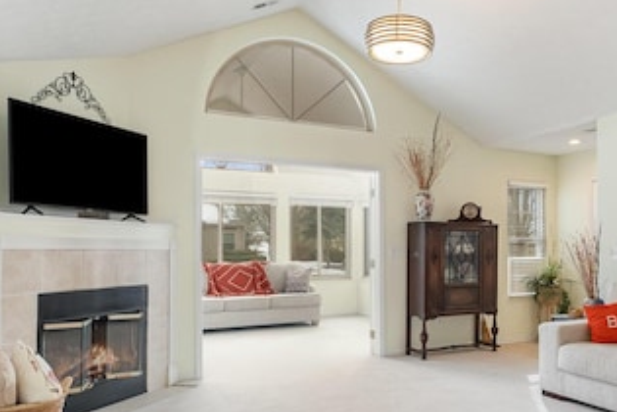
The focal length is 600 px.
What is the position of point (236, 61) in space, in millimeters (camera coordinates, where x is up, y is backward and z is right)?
(1282, -5713, -607)

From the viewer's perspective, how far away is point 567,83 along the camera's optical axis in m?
4.89

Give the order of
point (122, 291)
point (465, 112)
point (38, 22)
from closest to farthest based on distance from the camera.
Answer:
point (38, 22) → point (122, 291) → point (465, 112)

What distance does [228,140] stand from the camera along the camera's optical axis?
18.3 ft

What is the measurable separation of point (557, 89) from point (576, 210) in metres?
2.15

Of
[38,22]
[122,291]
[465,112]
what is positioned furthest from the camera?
[465,112]

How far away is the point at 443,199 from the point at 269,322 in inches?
133

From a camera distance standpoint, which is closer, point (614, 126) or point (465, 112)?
point (614, 126)

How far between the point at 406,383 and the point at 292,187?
5356mm

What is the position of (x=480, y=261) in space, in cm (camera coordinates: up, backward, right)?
(-59, -610, 183)

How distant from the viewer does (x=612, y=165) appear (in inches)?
198

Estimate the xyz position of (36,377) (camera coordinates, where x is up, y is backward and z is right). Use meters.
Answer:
(-0.95, -3.56, -1.45)

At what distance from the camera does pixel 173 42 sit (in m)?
5.32

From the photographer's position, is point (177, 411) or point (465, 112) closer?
point (177, 411)

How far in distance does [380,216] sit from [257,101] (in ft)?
5.32

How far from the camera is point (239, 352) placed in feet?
22.0

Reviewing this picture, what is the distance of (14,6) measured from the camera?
3.62m

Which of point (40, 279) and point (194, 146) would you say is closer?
point (40, 279)

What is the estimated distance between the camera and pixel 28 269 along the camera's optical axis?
406 centimetres

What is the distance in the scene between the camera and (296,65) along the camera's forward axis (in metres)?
5.95

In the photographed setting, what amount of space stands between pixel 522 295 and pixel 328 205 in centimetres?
412

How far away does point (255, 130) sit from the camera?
5698 millimetres

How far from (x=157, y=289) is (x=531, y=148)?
13.8 feet
